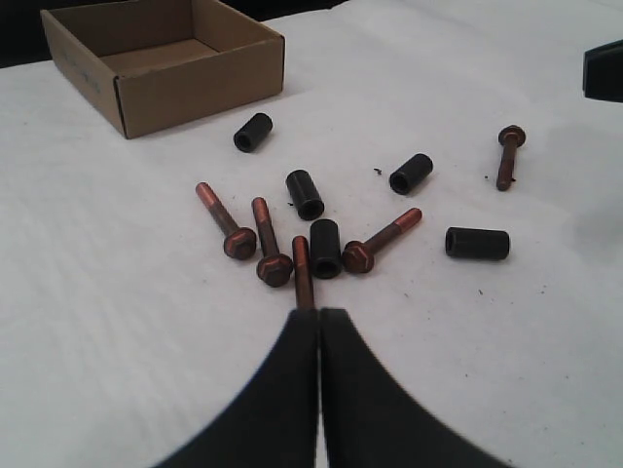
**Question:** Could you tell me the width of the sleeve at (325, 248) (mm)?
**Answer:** 17

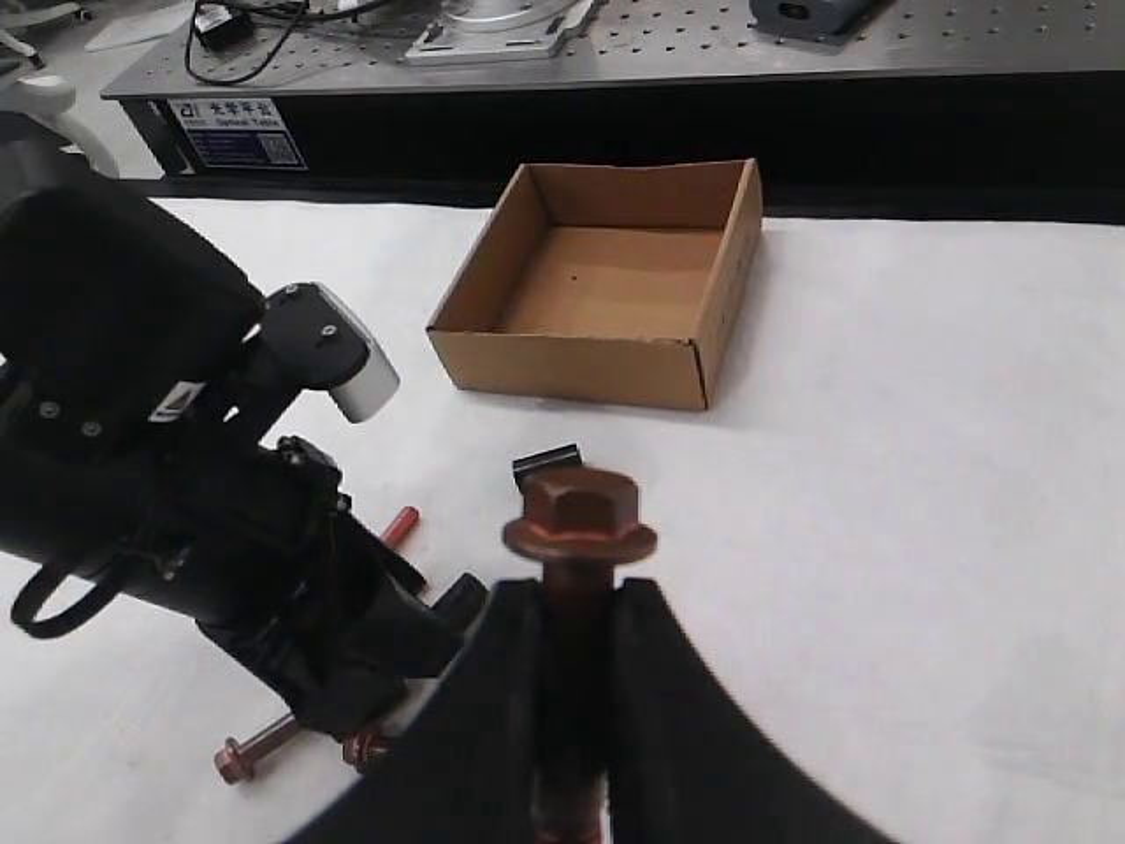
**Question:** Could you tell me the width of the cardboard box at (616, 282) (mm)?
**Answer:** 154

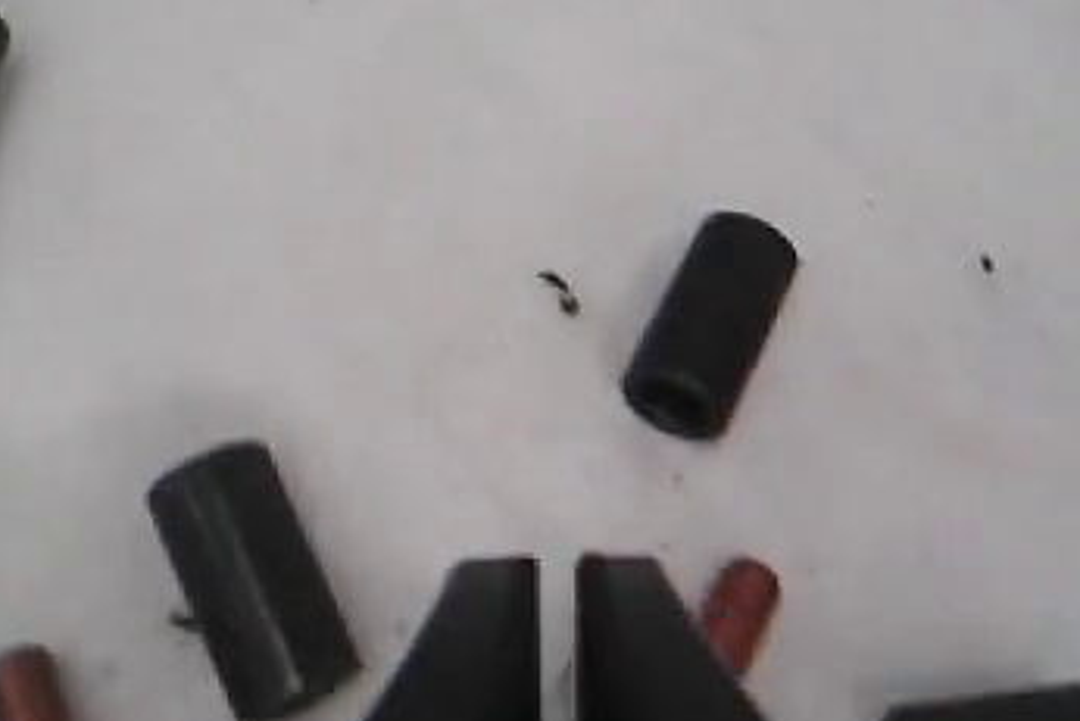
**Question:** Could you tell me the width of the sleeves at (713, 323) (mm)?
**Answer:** 17

